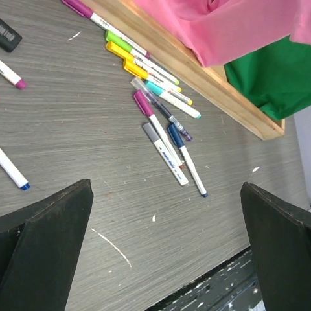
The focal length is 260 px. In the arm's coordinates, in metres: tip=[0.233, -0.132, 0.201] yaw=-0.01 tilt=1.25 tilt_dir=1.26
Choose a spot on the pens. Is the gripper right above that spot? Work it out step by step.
Pens: pixel (157, 126)
Spot straight below the gripper: (56, 201)
Error right in the image: about 0.131 m
Error up in the image: about 0.120 m
Image right, in the arm's axes = (cos(yaw), sin(yaw)) = (cos(-0.01), sin(-0.01)) = (1.000, -0.010)
Image up, in the arm's axes = (-sin(yaw), cos(yaw)) = (0.010, 1.000)
Move = error right * image right + error up * image up = 0.131 * (1.000, -0.010) + 0.120 * (0.010, 1.000) = (0.132, 0.119) m
Goal = tip + move = (0.233, -0.132) + (0.132, 0.119) = (0.365, -0.013) m
Distance to move = sqrt(0.132^2 + 0.119^2) = 0.178 m
Lined up (within 0.02 m)? 0.178 >= 0.02, so no
